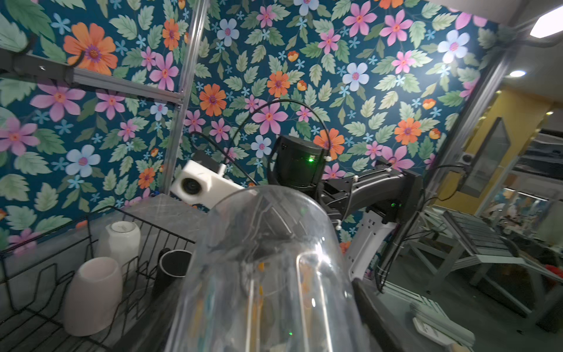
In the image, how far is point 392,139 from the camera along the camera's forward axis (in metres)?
0.719

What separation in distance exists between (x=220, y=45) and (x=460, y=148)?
0.924 m

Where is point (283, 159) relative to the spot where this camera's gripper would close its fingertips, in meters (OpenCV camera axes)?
(0.017, -0.075, 0.166)

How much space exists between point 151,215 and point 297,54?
2.518 feet

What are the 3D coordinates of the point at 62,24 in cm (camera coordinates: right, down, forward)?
(-42.3, -29.4, 40.0)

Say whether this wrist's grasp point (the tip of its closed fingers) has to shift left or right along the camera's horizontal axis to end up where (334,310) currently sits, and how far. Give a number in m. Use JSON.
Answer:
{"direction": "right", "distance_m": 0.023}

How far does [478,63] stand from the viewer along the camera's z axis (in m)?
0.625

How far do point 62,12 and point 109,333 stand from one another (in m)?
0.593

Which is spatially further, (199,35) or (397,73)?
(199,35)

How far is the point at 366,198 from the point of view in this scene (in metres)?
0.365

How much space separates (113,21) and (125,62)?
0.091 metres

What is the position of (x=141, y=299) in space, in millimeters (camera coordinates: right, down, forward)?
(-295, 262, 452)

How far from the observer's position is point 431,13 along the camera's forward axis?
0.620m

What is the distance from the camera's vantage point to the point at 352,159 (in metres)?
0.761

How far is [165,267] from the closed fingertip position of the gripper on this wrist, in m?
0.397

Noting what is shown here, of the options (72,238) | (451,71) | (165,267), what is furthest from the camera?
(451,71)

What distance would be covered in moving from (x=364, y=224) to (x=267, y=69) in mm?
610

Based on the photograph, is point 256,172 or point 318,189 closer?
point 318,189

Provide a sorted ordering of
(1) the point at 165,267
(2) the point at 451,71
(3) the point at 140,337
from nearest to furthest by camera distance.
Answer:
(3) the point at 140,337 → (1) the point at 165,267 → (2) the point at 451,71

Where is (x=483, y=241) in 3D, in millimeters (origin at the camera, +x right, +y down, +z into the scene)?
(712, 197, 655)

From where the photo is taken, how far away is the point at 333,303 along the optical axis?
70mm

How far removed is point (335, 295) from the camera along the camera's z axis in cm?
7.3

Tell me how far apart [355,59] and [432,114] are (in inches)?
12.60

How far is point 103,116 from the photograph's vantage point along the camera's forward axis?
1.817 feet

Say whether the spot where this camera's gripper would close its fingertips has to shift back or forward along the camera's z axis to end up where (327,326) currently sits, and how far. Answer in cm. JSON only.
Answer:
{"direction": "back", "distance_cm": 3.0}

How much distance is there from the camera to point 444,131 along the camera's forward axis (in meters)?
0.684

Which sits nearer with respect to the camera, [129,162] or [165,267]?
[165,267]
